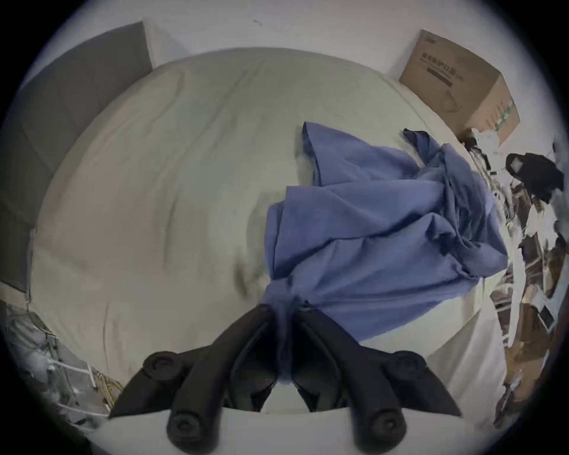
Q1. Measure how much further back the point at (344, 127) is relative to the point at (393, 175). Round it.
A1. 3 centimetres.

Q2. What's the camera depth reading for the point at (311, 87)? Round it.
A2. 26 centimetres.

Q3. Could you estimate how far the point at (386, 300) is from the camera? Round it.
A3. 13 centimetres.

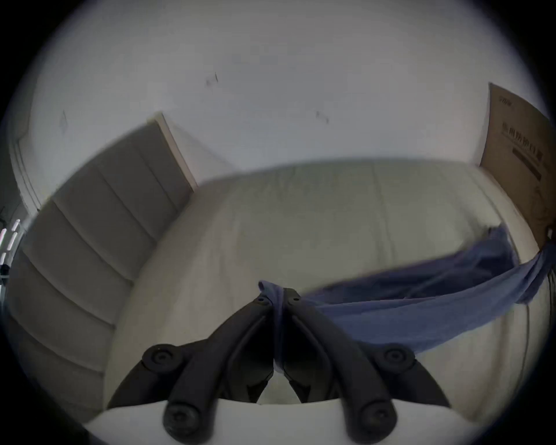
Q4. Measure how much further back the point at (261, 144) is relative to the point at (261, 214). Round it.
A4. 16 centimetres.

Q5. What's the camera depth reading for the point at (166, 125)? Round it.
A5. 49 centimetres.

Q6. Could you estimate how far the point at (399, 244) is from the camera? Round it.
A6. 25 centimetres.

